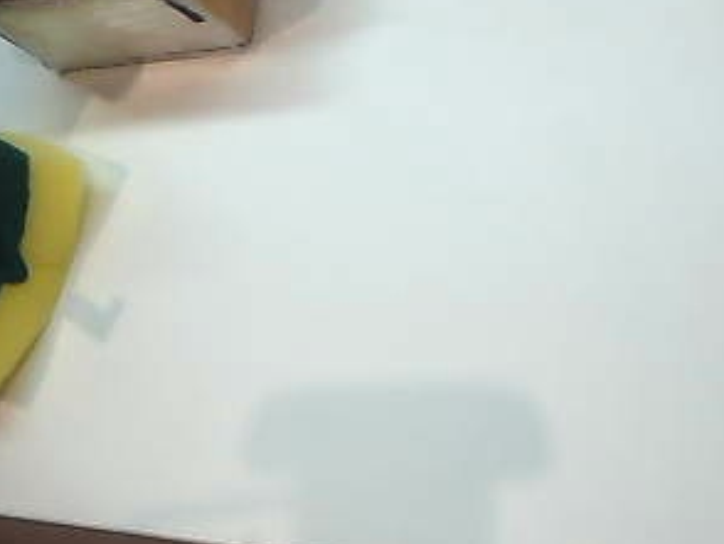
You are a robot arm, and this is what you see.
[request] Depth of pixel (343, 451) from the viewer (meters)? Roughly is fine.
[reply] 0.35 m
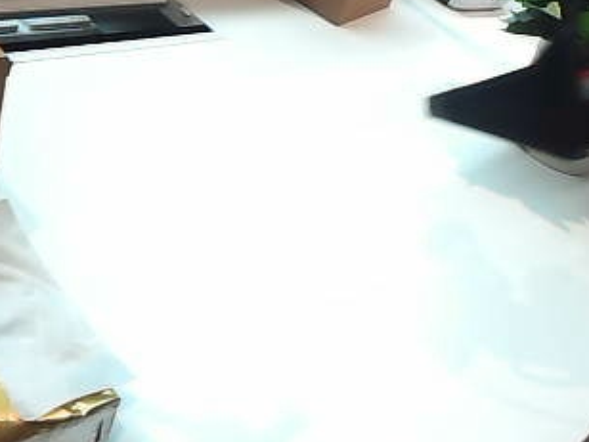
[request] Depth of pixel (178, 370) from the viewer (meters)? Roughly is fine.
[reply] 0.56 m
